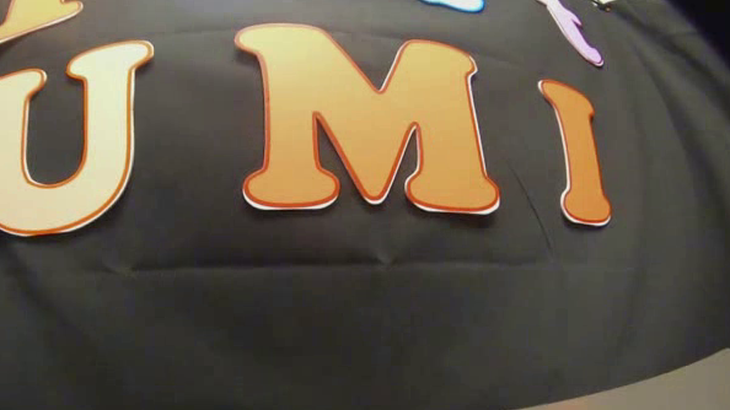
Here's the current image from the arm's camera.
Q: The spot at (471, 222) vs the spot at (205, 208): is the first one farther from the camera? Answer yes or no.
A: Yes.
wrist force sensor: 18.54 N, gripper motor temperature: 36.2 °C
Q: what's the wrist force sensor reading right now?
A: 18.54 N
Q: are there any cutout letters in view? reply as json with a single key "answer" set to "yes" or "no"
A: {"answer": "yes"}
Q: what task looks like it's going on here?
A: it looks like cutout letters are being arranged or put up on a dark cloth, maybe as a display.
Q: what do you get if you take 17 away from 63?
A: 46
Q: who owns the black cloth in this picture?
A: can't tell from the photo
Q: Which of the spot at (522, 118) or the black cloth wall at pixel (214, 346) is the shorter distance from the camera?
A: black cloth wall at pixel (214, 346)
